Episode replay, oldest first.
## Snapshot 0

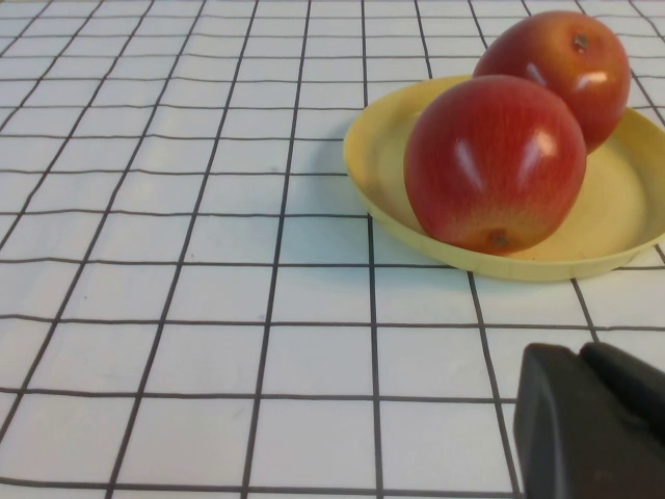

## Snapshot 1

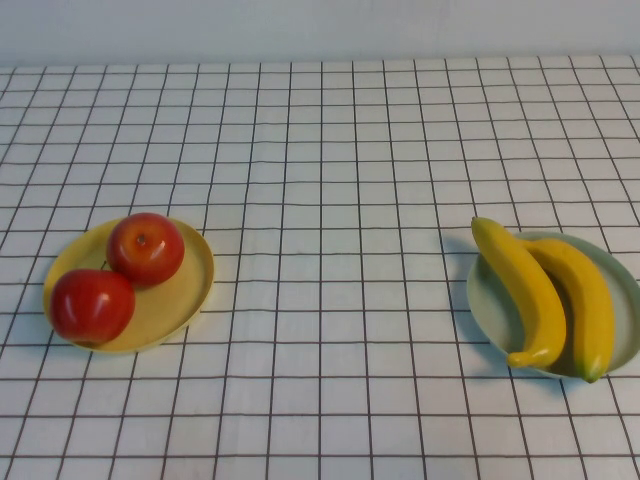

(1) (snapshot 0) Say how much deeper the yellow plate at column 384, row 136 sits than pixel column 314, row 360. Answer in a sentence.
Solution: Taking pixel column 314, row 360 as the reference, the yellow plate at column 384, row 136 is farther away by 0.12 meters.
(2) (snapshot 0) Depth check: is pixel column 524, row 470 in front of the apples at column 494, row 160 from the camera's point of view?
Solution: yes
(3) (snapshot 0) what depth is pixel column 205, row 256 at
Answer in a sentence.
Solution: The range from the camera to pixel column 205, row 256 is 0.32 meters.
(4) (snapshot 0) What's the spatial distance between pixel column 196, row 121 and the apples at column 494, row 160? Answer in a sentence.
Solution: distance from pixel column 196, row 121 to the apples at column 494, row 160 is roughly 0.22 meters
